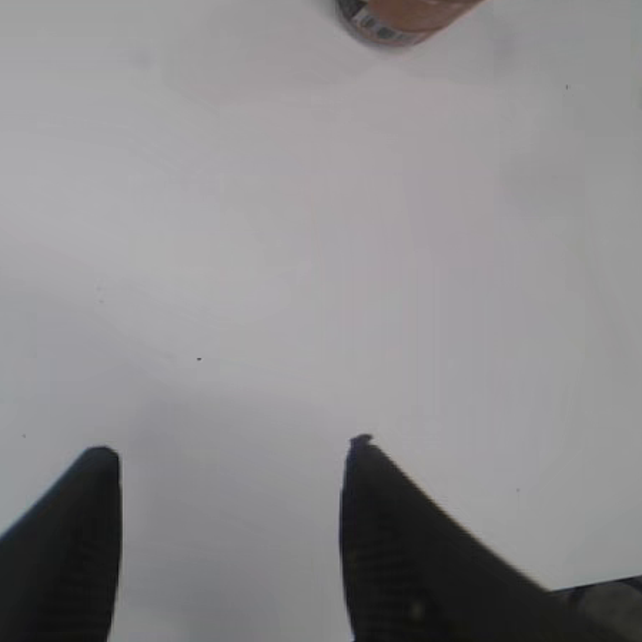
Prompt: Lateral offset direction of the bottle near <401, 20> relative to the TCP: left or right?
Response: Right!

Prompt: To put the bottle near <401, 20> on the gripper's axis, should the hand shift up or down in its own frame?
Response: You'd move up.

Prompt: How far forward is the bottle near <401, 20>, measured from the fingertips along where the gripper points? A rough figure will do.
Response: The bottle near <401, 20> is 0.19m ahead.

